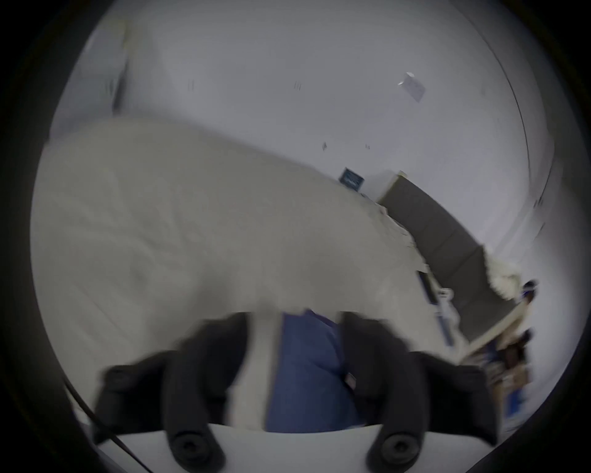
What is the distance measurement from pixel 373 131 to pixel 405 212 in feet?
1.928

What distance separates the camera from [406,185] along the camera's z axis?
3.316 feet

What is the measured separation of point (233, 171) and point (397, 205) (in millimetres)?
1031

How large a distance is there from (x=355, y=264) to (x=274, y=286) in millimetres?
260

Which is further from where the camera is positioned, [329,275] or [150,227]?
[329,275]

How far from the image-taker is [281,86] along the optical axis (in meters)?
0.774

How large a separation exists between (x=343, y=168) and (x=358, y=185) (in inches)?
7.41

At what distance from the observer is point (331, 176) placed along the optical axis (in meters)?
1.182

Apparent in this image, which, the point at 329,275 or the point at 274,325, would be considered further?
the point at 329,275

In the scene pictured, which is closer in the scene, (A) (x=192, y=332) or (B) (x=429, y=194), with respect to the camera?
(A) (x=192, y=332)

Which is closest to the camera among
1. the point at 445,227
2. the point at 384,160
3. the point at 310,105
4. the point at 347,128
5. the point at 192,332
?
the point at 192,332

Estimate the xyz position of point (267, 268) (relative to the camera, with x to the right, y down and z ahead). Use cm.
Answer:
(-5.1, 5.5, 29.9)

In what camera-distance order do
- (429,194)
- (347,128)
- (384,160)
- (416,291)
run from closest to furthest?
(416,291) → (347,128) → (384,160) → (429,194)

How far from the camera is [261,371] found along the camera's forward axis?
172mm

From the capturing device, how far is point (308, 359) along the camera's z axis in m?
0.210

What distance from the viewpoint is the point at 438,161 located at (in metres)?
1.096

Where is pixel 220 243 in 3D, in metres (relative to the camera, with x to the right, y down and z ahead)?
(-0.131, 0.011, 0.285)

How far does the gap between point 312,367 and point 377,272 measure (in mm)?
357

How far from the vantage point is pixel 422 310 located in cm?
45.8

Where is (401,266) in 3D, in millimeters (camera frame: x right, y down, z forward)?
(403, 112, 584)

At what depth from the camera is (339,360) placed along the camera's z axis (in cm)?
22.4

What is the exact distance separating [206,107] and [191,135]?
0.389 meters

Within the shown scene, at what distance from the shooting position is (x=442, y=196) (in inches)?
52.38
